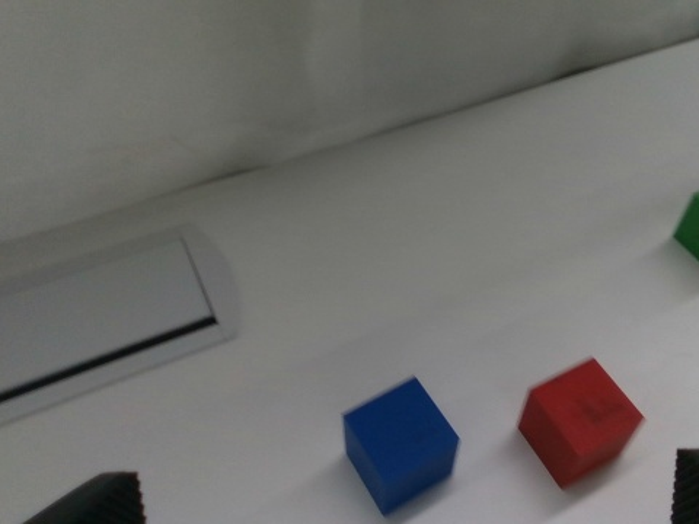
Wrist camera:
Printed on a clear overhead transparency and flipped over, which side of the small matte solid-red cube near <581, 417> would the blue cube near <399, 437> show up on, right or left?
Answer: Right
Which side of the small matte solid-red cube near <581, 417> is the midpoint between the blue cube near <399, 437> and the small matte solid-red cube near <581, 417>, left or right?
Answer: Left
